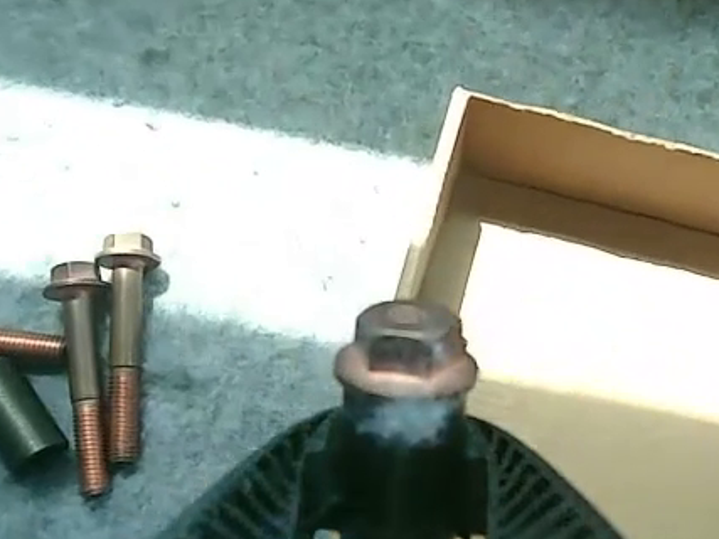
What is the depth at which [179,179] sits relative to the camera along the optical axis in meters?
0.28

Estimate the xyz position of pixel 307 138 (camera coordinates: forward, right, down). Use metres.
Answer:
(0.292, -0.019, -0.049)

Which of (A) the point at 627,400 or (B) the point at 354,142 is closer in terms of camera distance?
(A) the point at 627,400

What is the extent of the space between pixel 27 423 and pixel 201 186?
0.322 feet

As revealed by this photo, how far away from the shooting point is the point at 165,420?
252mm

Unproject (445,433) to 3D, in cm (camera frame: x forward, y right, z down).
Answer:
(11.1, 1.3, 2.4)

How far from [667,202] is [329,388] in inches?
5.44

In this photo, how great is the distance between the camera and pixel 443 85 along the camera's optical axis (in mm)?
303

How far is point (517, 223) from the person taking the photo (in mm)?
279

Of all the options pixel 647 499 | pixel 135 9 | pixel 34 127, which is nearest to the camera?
pixel 647 499

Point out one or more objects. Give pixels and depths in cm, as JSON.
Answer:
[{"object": "box", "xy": [650, 194], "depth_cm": 26.5}, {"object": "sleeved bolt", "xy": [403, 374], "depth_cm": 10.9}]

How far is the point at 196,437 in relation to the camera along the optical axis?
0.25 m

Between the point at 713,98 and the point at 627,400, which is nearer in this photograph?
the point at 627,400

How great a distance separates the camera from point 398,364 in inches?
4.29

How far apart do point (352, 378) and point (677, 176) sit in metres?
0.18

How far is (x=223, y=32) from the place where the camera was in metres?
0.31

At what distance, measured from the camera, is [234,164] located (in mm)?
287

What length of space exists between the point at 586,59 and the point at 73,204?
20.6 centimetres
